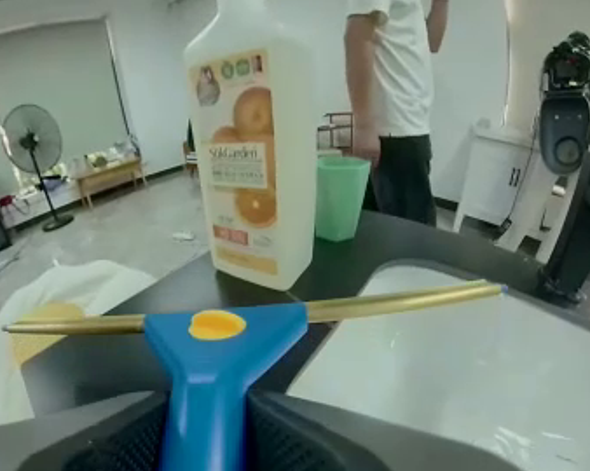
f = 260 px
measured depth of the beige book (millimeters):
No beige book visible
pixel of the green cup:
column 343, row 197
